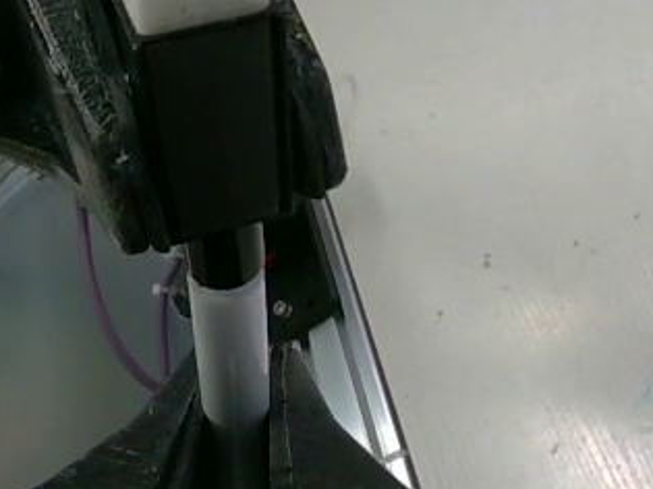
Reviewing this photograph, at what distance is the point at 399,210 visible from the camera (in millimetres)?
527

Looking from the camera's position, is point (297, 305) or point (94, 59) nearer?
point (94, 59)

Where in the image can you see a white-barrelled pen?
(235, 359)

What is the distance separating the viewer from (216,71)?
0.237ft

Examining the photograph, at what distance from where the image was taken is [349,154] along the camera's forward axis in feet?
1.886

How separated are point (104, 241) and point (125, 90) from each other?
67.1 centimetres

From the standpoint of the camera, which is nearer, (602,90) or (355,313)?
(602,90)

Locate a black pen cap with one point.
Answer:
(206,110)

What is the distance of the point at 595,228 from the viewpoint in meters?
0.439

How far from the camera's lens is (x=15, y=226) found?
32.96 inches

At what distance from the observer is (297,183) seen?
0.082 meters

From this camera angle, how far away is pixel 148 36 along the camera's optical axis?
0.225 ft

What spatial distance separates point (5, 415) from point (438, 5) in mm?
510

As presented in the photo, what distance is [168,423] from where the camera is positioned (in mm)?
103

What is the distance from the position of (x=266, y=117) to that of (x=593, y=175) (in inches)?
15.94

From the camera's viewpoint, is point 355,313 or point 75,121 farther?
point 355,313

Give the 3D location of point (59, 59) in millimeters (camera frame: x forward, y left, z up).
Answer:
(77, 26, 18)

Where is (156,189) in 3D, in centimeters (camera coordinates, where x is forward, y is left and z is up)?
(7.6, 1.6, 0.5)

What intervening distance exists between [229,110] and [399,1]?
0.559 metres
